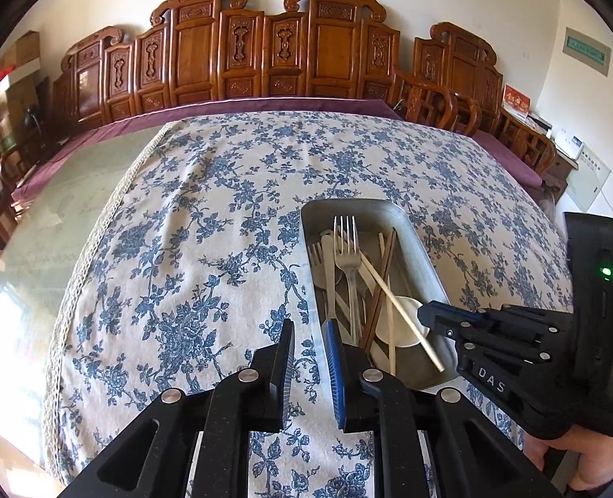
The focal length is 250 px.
1. how far apart the spot at pixel (176, 94) and the spot at pixel (347, 470)
Measure in cm.
150.4
2. I need to know which of the spot at pixel (366, 307) and the spot at pixel (376, 61) is farther from the camera.
spot at pixel (376, 61)
3. I'd like the distance from the camera to the spot at pixel (176, 94). Measure in cm.
102.0
4. The spot at pixel (447, 370) and the spot at pixel (317, 99): distance? Measure in cm.
123.0
5. Which is more close to camera, the spot at pixel (347, 470) or the spot at pixel (447, 370)?
spot at pixel (347, 470)
